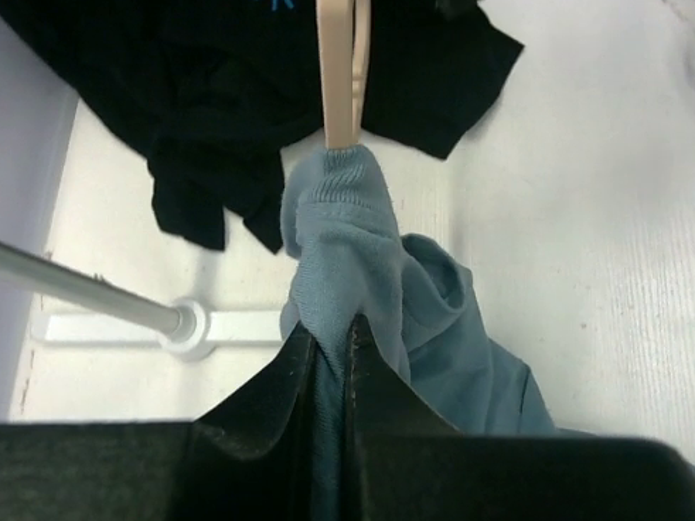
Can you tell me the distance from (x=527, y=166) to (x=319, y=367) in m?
0.447

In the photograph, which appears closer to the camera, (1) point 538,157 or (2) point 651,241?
(2) point 651,241

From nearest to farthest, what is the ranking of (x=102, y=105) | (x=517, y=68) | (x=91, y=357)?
(x=517, y=68) → (x=91, y=357) → (x=102, y=105)

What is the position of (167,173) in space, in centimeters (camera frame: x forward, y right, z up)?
(57.2, -18.5, 9.0)

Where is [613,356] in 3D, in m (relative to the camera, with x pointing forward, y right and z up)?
(0.440, 0.216, -0.077)

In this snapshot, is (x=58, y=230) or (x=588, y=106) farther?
(x=58, y=230)

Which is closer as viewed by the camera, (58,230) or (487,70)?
(487,70)

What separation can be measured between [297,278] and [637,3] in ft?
1.768

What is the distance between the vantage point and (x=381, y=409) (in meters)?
0.084

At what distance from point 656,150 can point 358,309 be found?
0.443m

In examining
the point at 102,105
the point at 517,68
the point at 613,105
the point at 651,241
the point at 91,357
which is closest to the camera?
the point at 651,241

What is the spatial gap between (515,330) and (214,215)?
322mm

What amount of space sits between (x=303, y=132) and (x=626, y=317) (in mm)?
339

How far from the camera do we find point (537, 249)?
481mm

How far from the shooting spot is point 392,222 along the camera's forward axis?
152mm

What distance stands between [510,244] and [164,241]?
361 millimetres

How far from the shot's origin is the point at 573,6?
533mm

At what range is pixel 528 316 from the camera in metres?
0.468

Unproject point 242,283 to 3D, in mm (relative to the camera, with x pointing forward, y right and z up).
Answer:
(559, -105, -23)

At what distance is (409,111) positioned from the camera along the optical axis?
532 mm

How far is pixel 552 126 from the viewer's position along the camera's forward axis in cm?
50.7

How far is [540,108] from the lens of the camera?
1.691ft

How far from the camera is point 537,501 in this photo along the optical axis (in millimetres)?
31
